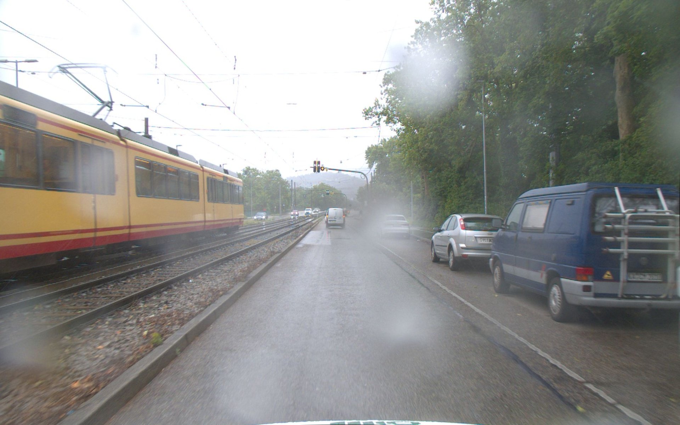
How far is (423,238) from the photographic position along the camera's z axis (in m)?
32.6

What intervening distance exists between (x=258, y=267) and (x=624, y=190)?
8.70 meters

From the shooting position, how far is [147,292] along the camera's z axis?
1002cm

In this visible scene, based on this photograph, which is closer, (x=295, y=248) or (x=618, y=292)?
(x=618, y=292)

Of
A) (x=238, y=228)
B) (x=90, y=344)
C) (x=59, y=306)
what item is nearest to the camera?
(x=90, y=344)

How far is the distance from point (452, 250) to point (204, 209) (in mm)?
14002

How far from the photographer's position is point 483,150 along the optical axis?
41.2 m

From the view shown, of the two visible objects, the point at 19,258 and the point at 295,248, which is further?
the point at 295,248

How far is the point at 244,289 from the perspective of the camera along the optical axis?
34.9ft

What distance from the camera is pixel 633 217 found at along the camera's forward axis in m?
7.45

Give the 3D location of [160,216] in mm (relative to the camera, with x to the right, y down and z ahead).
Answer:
(-6252, 233, 19279)

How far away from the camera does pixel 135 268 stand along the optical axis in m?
15.5

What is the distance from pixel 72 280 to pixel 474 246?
9560 mm

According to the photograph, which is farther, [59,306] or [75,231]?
[75,231]

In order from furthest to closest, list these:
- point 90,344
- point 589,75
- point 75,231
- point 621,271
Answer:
point 589,75, point 75,231, point 621,271, point 90,344

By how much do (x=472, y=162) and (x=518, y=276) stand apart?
33996 mm

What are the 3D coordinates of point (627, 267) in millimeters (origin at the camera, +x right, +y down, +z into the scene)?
(3701, 729, 7501)

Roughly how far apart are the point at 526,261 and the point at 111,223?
10.7m

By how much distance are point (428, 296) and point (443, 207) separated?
36494 millimetres

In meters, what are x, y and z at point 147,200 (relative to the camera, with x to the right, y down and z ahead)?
(-6.25, -0.25, 18.03)

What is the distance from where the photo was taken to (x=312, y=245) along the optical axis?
84.6ft

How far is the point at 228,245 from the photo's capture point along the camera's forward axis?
25.1 metres

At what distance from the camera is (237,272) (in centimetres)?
1346
